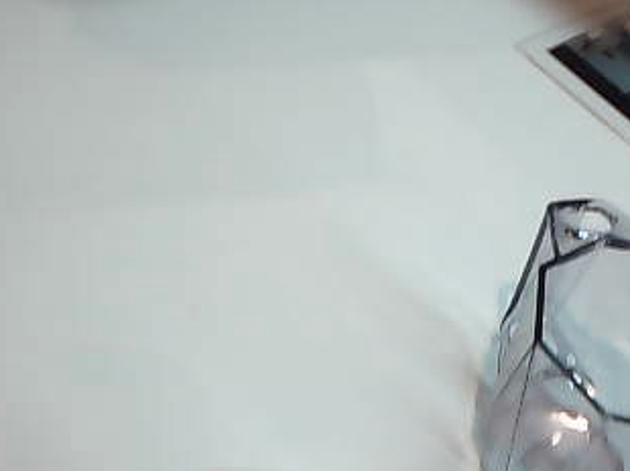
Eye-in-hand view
More than 700 mm between the camera and point [137, 409]? Return JSON.
=> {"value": false}
Relative to the camera, is point [82, 285] nearer than point [592, 271]? Return JSON.
=> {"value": false}
Point [570, 19] and point [405, 240]: which of them is farther from the lens? Return JSON.
=> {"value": "point [570, 19]"}
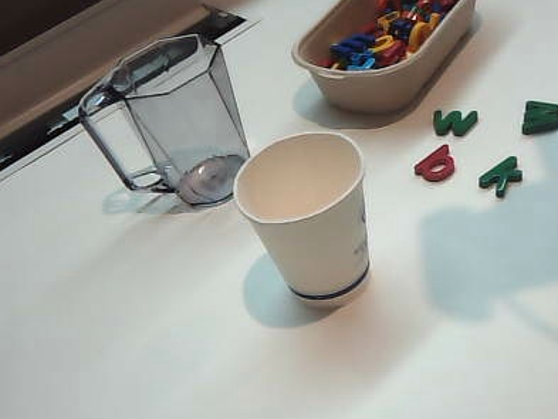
More than 100 mm between the camera and point [202, 392]? Return JSON.
=> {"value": true}
Relative to the camera, is point [297, 138] nearer than point [205, 118]? Return JSON.
=> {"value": true}
Point [332, 12] and point [355, 242]: which of them is farther from the lens? Return JSON.
=> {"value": "point [332, 12]"}
